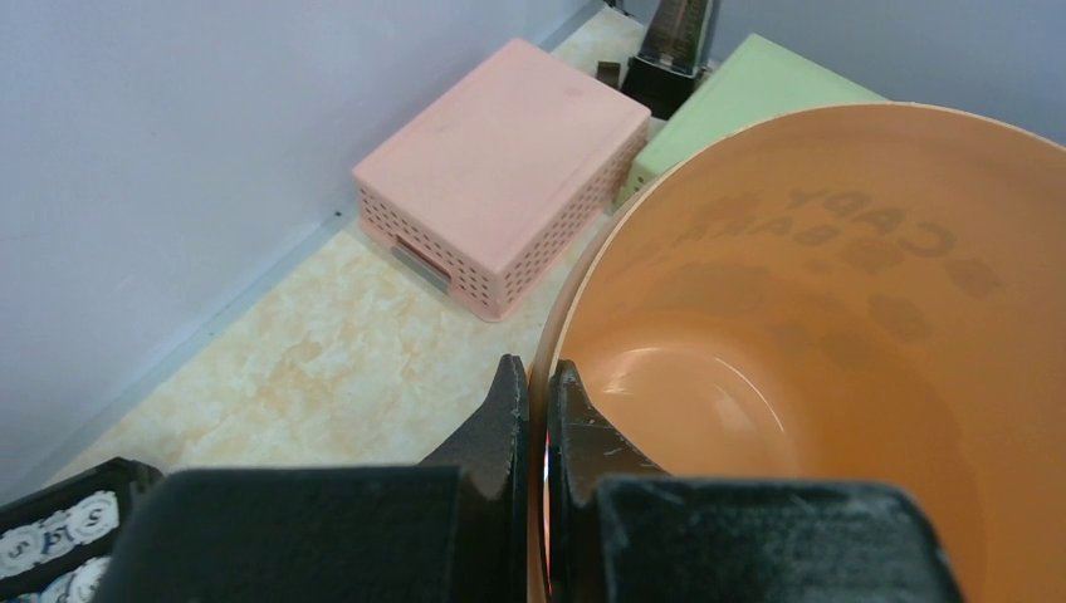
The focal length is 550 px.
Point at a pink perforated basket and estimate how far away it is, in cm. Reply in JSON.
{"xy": [490, 181], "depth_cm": 53.8}
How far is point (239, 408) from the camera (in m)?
0.511
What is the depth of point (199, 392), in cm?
51.6
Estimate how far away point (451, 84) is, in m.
0.669
